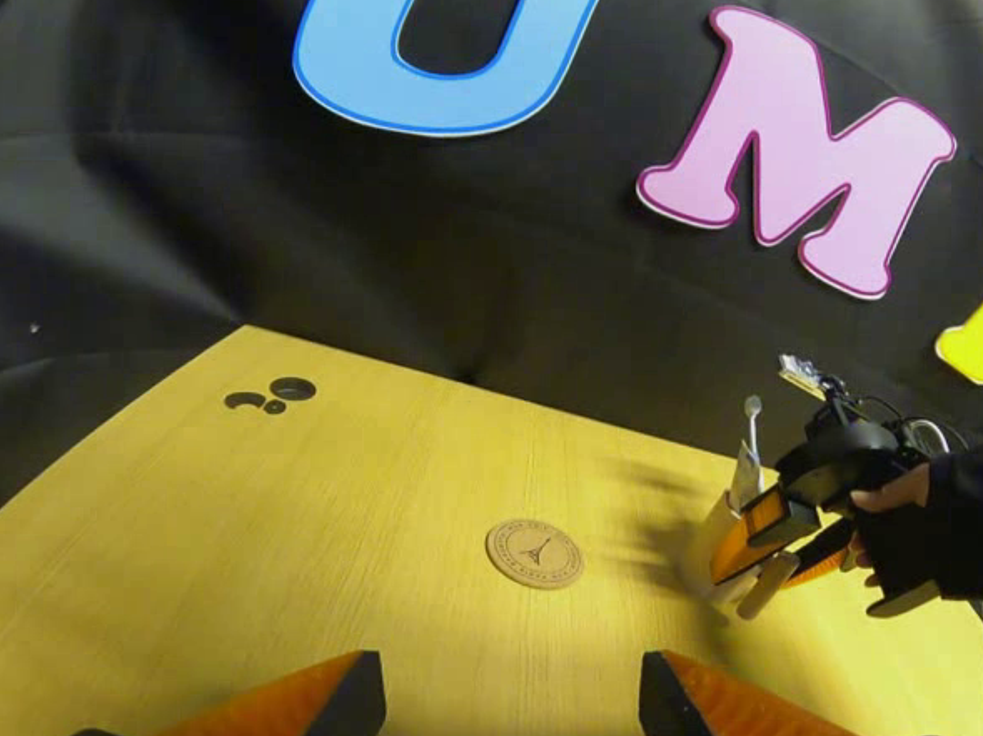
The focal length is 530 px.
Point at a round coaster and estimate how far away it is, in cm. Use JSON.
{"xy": [533, 553], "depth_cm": 46.3}
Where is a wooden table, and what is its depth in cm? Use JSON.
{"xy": [206, 563], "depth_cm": 32.6}
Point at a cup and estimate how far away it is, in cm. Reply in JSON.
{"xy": [701, 554], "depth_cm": 47.2}
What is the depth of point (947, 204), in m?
0.47
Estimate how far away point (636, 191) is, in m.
0.51
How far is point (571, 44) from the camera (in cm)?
40.1
